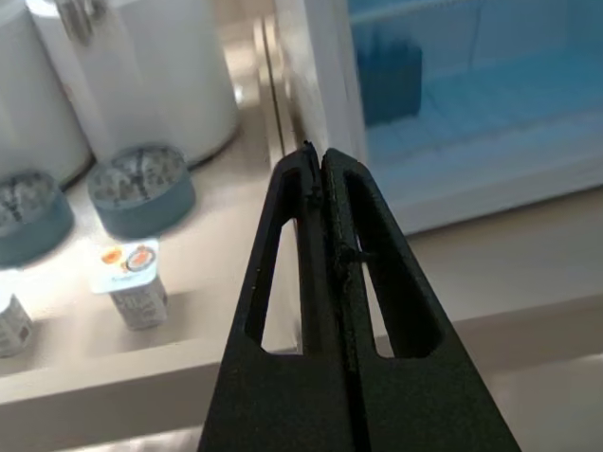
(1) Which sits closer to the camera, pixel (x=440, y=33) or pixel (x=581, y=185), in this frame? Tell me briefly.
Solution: Comparing pixel (x=440, y=33) with pixel (x=581, y=185), the nearer to the camera is pixel (x=581, y=185).
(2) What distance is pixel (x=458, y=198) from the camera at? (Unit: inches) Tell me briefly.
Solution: Pixel (x=458, y=198) sits 23.4 inches from the camera.
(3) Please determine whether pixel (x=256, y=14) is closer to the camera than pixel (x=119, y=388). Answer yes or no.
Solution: no
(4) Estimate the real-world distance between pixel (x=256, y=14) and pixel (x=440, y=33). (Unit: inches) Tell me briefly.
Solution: Pixel (x=256, y=14) and pixel (x=440, y=33) sit about 17.3 inches from each other.
